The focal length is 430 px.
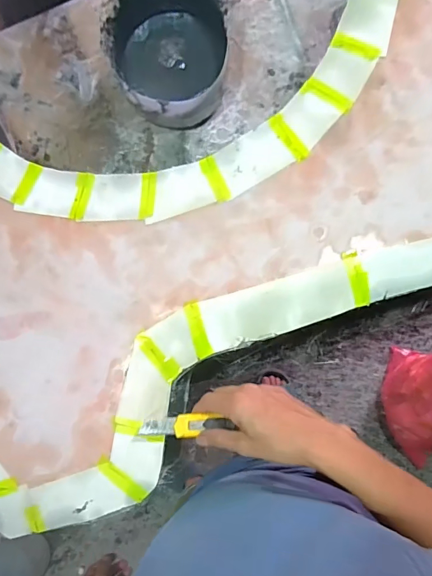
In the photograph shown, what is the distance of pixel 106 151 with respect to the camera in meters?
0.754

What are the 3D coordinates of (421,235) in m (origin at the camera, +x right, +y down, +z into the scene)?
(0.232, -0.049, 0.495)

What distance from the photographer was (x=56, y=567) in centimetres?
128.1

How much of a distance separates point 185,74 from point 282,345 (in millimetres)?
437

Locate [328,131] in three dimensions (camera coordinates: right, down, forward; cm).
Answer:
(12.9, -16.6, 52.2)

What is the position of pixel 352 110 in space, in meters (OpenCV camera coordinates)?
(0.156, -0.191, 0.525)

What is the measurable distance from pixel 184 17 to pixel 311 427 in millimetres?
654

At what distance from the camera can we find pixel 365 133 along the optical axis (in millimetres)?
519

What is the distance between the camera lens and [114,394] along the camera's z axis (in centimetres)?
48.9

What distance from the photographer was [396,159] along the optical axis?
51.0 cm

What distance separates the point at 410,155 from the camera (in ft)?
1.670

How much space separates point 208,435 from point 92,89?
60.6 centimetres

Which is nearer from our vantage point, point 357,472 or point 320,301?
point 357,472

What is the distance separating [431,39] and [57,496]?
678mm

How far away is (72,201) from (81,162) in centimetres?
23.7

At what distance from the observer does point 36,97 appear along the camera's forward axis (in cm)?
77.2

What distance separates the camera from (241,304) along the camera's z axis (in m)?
0.499

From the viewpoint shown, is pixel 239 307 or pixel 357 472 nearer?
pixel 357 472

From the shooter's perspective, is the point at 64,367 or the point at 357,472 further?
the point at 64,367

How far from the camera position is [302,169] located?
517 millimetres

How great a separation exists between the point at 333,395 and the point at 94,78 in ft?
3.442
